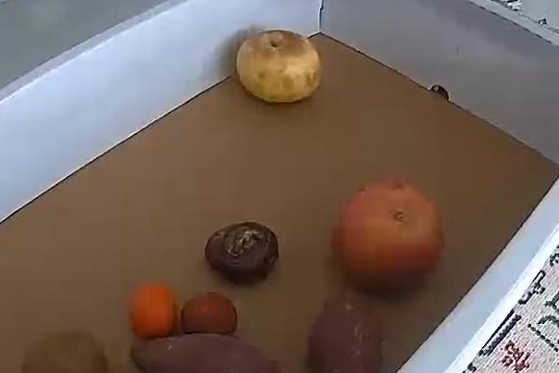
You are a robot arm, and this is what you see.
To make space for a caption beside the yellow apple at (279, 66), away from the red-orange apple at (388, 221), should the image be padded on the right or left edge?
left
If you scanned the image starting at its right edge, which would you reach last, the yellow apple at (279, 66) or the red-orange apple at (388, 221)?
the yellow apple
